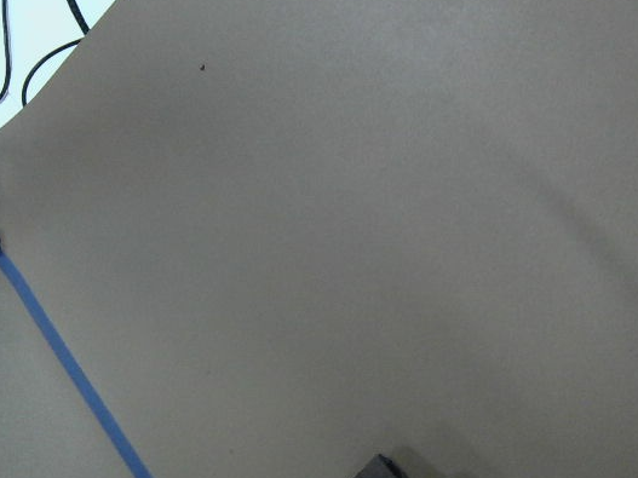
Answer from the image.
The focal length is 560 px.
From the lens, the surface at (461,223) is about 27.7 cm away.
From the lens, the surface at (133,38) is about 35.1 cm away.
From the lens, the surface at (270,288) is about 31.2 cm away.
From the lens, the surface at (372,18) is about 29.8 cm away.
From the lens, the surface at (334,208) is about 30.1 cm away.
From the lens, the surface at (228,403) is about 31.8 cm away.
